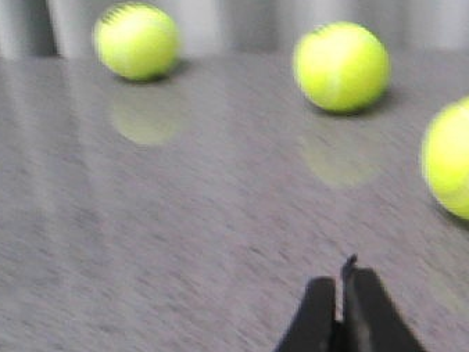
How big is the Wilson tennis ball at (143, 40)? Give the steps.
Real span ≈ 6.8 cm
Edges: (95, 40), (178, 40)
Apparent span = 178 - 95 = 83 px
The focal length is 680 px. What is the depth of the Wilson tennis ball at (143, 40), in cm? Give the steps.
Distance = focal length · real span / apparent span = 680 · 6.8 / 83 = 55.7 cm
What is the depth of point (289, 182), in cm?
41.5
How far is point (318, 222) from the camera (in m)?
0.369
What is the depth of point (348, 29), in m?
0.488
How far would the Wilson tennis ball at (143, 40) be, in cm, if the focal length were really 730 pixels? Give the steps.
Distance = focal length · real span / apparent span = 730 · 6.8 / 83 = 59.8 cm
